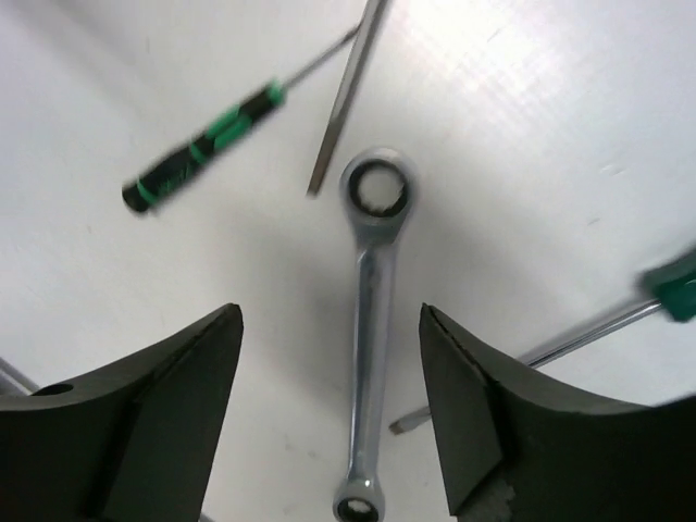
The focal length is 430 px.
1. Quick one: the surface at (x=367, y=333) or the surface at (x=660, y=121), which is farther out from the camera?
the surface at (x=367, y=333)
2. Could you estimate how far the surface at (x=394, y=343) is from the camera? Answer in cm.
around 23.1 cm
3. Can you tell how far the surface at (x=537, y=24) is from the camera? Answer in cm.
around 17.1 cm
4. What's the range from the camera to the surface at (x=145, y=311)? Answer in cm.
around 25.7 cm
5. The surface at (x=415, y=381) is how far from the camera? Answer in cm.
around 23.6 cm
6. How far into the scene is the surface at (x=253, y=165), counting from the camera? Answer in cm.
around 21.4 cm
